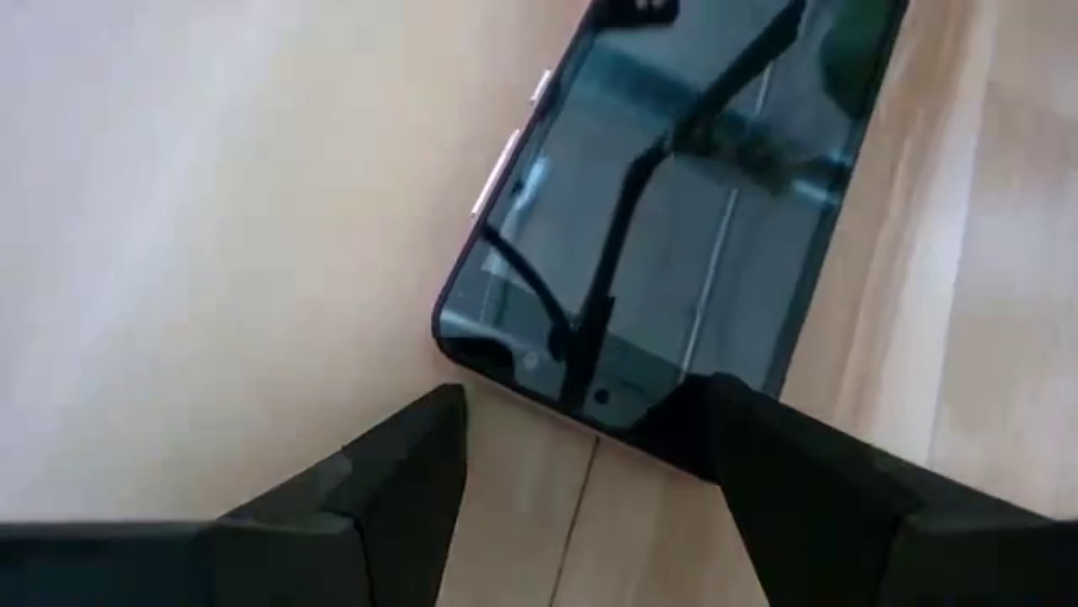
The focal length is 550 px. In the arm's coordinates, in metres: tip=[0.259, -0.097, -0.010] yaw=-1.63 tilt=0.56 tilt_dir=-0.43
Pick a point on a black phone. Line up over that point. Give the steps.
Black phone: at (630, 285)
Going straight down, the gripper lands at: (594, 404)
Error right in the picture ≈ 0.008 m
Error up in the picture ≈ 0.024 m
Picture right, in the arm's axes = (cos(yaw), sin(yaw)) = (cos(-1.63), sin(-1.63)) = (-0.059, -0.998)
Picture up, in the arm's axes = (-sin(yaw), cos(yaw)) = (0.998, -0.059)
Move = error right × picture right + error up × picture up = 0.008 × (-0.059, -0.998) + 0.024 × (0.998, -0.059) = (0.023, -0.009) m
Goal = tip + move = (0.259, -0.097) + (0.023, -0.009) = (0.282, -0.106) m
Length of the move = √(0.023² + (-0.009)²) = 0.025 m
Lined up before moving (within 0.02 m)? 0.025 ≥ 0.02, so no
